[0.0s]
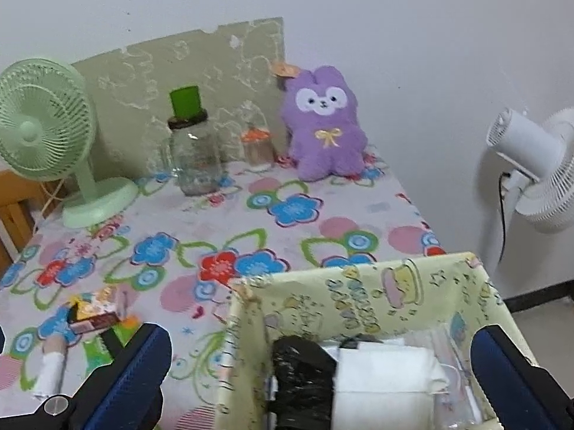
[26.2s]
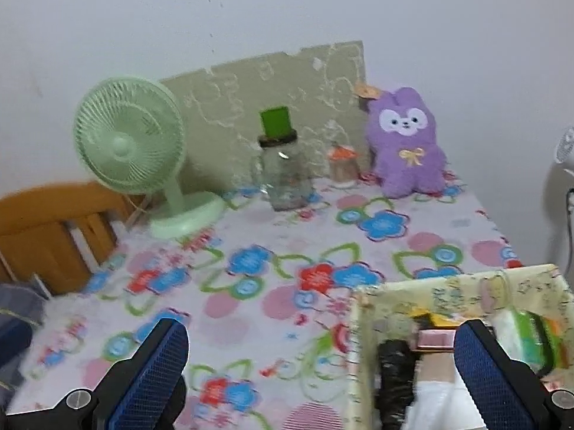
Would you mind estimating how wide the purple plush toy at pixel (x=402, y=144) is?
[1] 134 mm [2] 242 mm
1
